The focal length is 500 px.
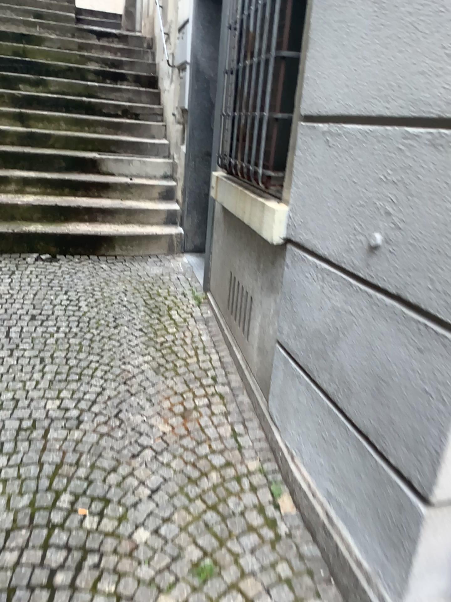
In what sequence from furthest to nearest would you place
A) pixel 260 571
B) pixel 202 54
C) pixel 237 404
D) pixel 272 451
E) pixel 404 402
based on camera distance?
pixel 202 54
pixel 237 404
pixel 272 451
pixel 260 571
pixel 404 402

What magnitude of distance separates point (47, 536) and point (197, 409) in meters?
0.81

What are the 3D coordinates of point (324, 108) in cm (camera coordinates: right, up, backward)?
(30, 56, -150)

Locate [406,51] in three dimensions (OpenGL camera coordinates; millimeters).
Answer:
(423, 564, -1160)

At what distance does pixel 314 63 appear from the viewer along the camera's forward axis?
5.08 ft

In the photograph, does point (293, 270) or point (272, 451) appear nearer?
point (293, 270)

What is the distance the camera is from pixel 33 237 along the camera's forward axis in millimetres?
3955

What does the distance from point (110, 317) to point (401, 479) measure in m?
2.06

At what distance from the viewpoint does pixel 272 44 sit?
176cm

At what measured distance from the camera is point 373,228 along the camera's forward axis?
50.8 inches

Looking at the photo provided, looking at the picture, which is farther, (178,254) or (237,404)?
(178,254)

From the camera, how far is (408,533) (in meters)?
1.17

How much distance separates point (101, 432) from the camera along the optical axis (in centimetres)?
196

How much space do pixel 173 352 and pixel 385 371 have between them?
151 cm

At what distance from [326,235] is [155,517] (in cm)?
105

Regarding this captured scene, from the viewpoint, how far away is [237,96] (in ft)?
7.61

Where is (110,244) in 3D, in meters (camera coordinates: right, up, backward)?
(-0.96, 0.42, -4.17)

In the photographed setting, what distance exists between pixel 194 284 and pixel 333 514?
7.16 feet

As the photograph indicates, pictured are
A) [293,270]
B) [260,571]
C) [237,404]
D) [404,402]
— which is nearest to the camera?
[404,402]

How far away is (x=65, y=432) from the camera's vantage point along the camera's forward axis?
1942mm

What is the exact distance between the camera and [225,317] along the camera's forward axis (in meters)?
2.72

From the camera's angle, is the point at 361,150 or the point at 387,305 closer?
the point at 387,305

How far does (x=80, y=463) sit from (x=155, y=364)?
0.75 m
